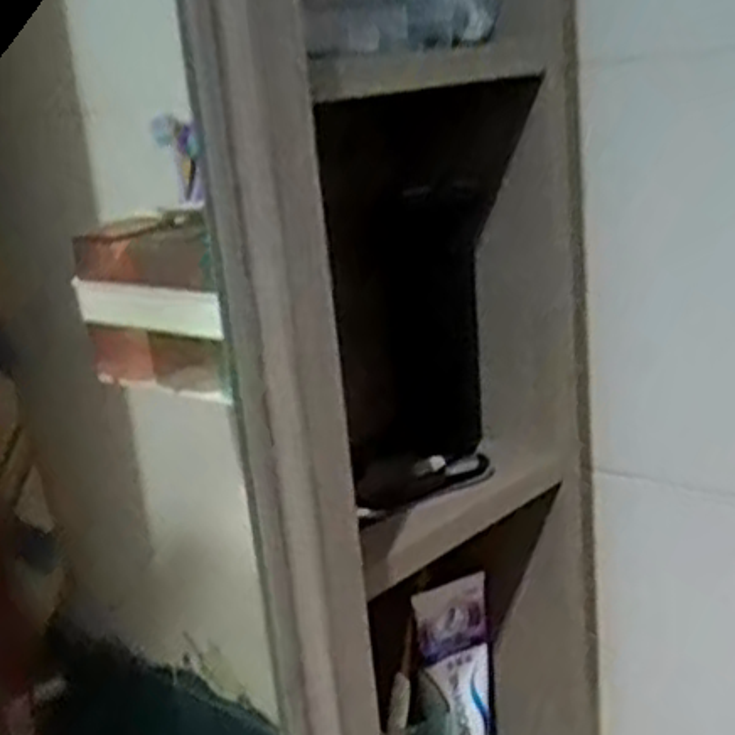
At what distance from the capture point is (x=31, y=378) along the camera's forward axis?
109.3 cm

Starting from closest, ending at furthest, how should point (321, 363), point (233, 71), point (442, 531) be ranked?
point (233, 71) < point (321, 363) < point (442, 531)

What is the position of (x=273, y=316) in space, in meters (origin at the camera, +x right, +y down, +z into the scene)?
(-0.036, -0.019, 0.408)

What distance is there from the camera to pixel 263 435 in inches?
16.15

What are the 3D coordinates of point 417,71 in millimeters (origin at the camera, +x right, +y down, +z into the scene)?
(24, -141, 520)

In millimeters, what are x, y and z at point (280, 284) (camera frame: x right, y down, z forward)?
(-33, -31, 407)

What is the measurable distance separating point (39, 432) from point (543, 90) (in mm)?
726

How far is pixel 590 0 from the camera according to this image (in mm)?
594

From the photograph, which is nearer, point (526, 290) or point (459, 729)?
point (526, 290)

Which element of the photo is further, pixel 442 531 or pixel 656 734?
pixel 656 734

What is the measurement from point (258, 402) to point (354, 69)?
0.18 m

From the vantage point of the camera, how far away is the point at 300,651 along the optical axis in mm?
444

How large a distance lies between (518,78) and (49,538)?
787 mm

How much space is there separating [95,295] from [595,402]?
0.36 metres

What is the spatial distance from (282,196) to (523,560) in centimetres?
33.2

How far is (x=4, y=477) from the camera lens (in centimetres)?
111.6

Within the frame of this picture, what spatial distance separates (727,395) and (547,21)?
236mm

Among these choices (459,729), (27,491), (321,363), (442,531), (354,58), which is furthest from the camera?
(27,491)

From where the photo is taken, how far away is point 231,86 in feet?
1.26

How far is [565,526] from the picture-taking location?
64.3 centimetres

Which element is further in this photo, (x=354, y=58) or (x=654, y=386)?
(x=654, y=386)

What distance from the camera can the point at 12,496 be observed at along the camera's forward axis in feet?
3.69

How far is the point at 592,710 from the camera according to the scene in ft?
2.20
